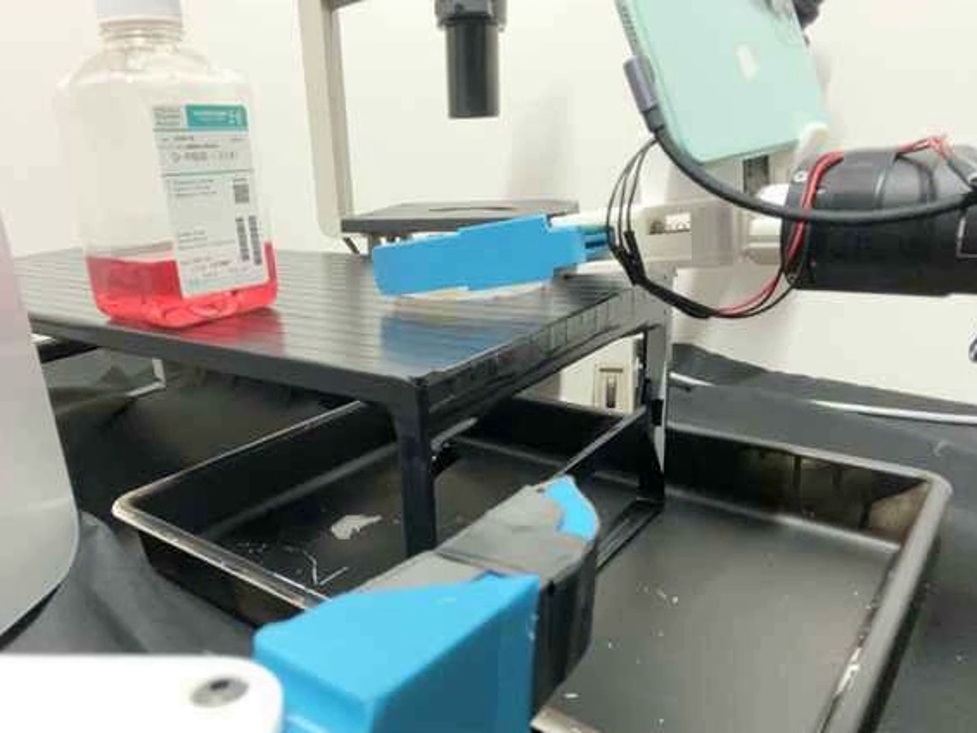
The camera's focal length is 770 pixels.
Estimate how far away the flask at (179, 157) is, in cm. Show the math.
Real size ≈ 9.3 cm
Endpoints: (64, 175), (254, 146)
Apparent size = √((254 - 64)² + (175 - 146)²) = 192 px
Distance = focal length · real size / apparent size = 770 · 9.3 / 192 = 37.3 cm
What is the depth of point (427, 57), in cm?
86.7
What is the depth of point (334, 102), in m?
0.691
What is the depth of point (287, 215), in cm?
104.6
